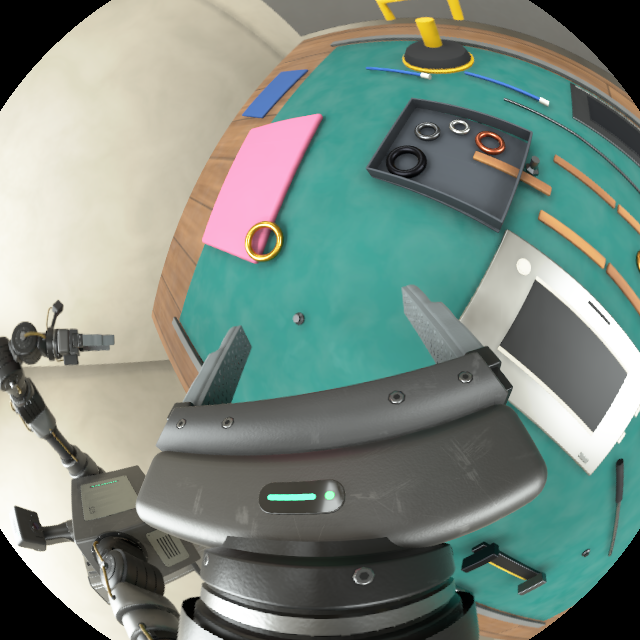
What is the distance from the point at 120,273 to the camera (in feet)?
3.521

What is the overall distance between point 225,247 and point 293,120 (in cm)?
26.3

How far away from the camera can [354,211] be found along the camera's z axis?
0.832 feet

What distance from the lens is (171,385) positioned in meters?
1.644

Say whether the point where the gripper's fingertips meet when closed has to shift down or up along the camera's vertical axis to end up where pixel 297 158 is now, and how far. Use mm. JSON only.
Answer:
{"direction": "up", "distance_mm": 245}

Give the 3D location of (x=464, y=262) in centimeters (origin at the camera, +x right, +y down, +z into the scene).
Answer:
(14.1, -5.6, 19.0)

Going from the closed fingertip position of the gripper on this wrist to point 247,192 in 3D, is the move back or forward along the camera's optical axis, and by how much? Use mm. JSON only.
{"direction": "forward", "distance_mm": 190}

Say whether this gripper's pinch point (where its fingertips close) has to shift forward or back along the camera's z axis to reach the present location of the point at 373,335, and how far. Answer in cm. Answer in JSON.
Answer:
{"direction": "forward", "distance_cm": 8.8}

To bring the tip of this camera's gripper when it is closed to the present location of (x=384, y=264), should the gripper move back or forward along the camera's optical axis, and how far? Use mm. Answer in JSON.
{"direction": "forward", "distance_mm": 82}

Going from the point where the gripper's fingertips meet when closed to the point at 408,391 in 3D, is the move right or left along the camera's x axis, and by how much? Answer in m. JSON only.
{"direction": "right", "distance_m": 0.022}

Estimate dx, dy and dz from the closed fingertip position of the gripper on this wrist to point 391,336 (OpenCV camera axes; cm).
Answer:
(7.2, 1.8, 7.7)

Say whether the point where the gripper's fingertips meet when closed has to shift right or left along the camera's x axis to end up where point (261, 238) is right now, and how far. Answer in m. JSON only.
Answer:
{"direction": "left", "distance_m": 0.087}

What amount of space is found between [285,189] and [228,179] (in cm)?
18.1

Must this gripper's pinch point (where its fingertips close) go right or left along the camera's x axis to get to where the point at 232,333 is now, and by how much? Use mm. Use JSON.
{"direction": "left", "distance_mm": 59}

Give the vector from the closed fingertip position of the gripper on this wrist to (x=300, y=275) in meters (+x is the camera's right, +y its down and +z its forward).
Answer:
(-0.027, -0.057, 0.140)

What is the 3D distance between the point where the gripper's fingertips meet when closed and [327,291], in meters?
0.123

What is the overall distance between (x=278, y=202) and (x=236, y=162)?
0.648 feet

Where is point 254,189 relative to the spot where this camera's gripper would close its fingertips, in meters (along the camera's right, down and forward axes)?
(-0.111, -0.218, 0.180)

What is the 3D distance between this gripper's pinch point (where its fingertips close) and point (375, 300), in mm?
106

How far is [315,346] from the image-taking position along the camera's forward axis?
0.279m
